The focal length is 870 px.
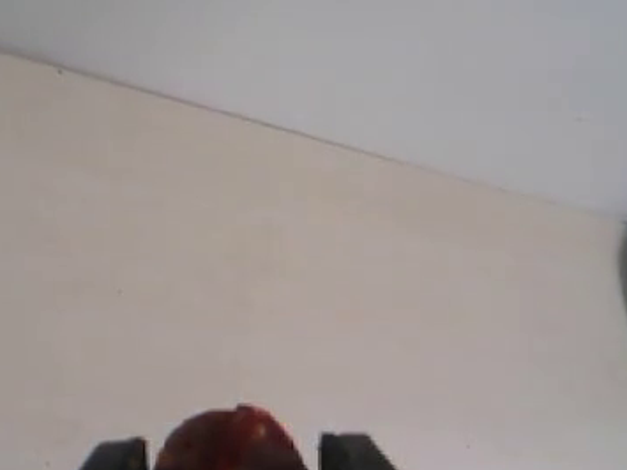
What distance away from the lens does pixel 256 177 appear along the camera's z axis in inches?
17.49

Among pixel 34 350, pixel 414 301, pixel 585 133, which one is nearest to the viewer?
pixel 34 350

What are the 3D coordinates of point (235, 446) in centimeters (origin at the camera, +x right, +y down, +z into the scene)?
(-1.1, 2.9, 11.7)

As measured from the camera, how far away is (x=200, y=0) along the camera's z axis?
0.362 m

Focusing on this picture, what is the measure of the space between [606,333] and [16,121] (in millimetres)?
462

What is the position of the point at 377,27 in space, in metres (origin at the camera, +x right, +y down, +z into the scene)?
(0.028, -0.095, 0.411)

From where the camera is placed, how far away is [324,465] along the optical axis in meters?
0.110

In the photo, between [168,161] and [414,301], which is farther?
[414,301]

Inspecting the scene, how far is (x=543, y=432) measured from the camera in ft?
1.755

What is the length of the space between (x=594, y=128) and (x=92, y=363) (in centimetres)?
37.4

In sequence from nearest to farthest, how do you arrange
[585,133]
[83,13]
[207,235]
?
[83,13]
[207,235]
[585,133]

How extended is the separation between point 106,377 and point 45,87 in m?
0.129

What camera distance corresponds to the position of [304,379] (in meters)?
0.406

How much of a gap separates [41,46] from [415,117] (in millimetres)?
222

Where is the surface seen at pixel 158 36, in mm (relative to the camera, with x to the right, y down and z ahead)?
(-67, -86, 376)

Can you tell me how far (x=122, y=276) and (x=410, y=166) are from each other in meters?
0.253

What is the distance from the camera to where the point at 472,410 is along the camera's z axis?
49.4 centimetres

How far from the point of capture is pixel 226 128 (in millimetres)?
443

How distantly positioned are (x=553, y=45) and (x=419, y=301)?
0.497 feet

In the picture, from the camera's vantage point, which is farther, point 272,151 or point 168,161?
point 272,151

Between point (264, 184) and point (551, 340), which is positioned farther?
point (551, 340)

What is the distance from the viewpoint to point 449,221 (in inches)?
22.10

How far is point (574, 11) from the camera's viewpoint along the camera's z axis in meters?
0.440
